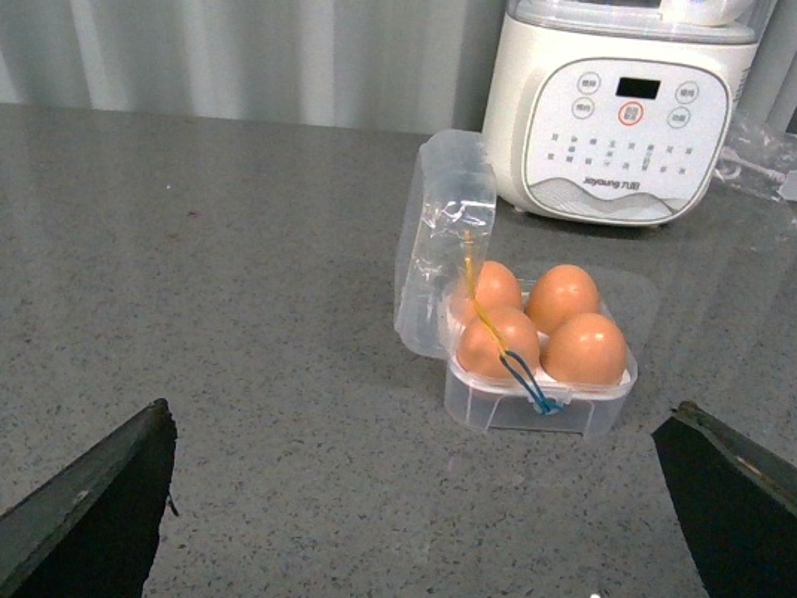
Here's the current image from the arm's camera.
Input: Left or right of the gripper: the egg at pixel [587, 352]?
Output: right
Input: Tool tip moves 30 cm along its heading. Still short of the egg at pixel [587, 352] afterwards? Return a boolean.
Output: false
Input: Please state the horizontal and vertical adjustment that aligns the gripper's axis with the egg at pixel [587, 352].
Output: 10.5 cm right, 10.4 cm down
